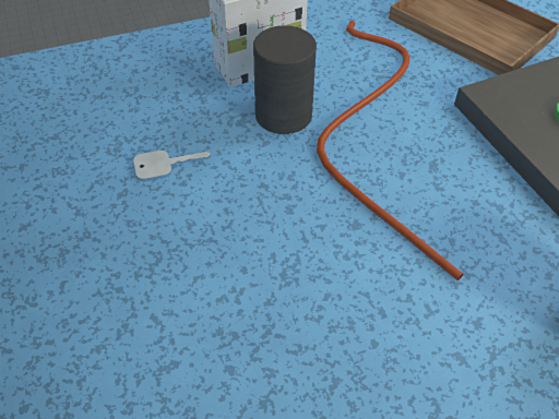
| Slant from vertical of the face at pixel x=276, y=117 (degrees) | 0 |
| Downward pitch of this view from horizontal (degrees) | 50 |
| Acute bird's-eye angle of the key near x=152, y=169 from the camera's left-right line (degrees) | 15 |
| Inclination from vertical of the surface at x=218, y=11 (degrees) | 0 |
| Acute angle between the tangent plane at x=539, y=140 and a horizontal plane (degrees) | 0 |
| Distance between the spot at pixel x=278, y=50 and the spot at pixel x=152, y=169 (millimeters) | 135 |
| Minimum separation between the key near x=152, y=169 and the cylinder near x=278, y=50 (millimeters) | 53 |
